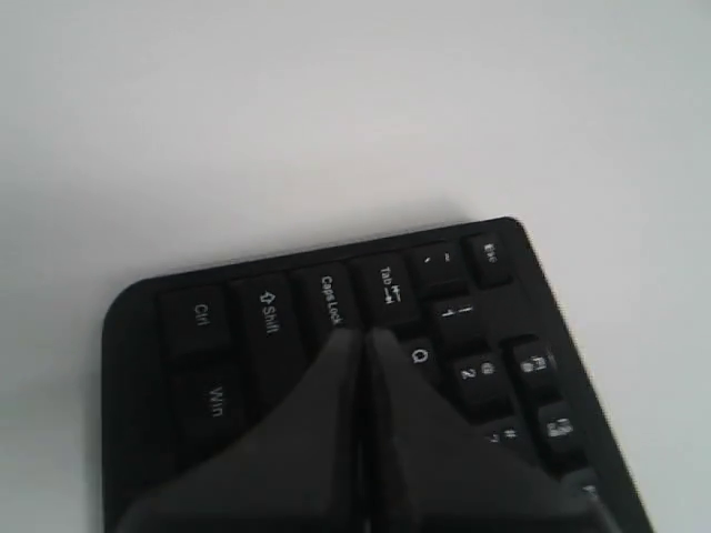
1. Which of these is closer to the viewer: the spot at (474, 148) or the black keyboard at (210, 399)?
black keyboard at (210, 399)
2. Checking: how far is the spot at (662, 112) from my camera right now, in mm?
259
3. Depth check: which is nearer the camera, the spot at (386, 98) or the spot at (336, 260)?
spot at (336, 260)
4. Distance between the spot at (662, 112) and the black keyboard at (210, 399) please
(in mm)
238
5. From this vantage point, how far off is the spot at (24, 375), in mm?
153
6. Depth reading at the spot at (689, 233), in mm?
227
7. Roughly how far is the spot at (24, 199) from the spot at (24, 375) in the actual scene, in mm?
57
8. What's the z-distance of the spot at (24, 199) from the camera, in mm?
175
